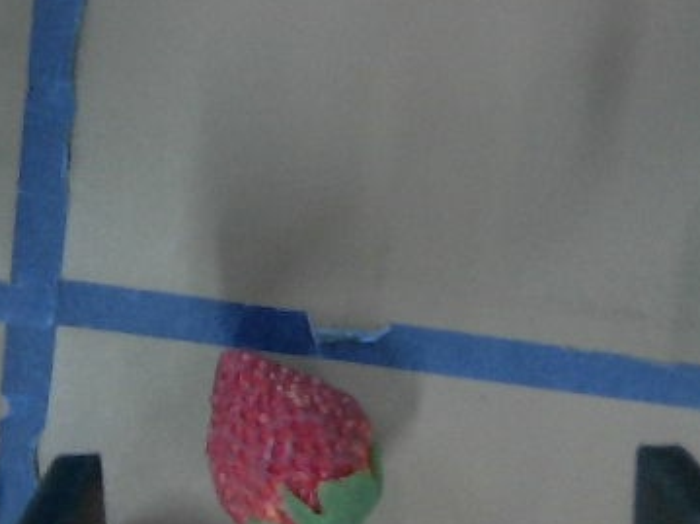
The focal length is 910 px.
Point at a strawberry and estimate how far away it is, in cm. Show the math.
Pixel: (289, 449)
Edges: (209, 432), (377, 497)
Size in the image = sqrt((377 - 209)^2 + (497 - 432)^2) = 180 px
Actual size ≈ 3.2 cm
Depth = focal length * actual size / size in the image = 910 * 3.2 / 180 = 16.2 cm
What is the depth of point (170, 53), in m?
0.165
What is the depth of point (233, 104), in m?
0.168
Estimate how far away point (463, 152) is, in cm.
17.0
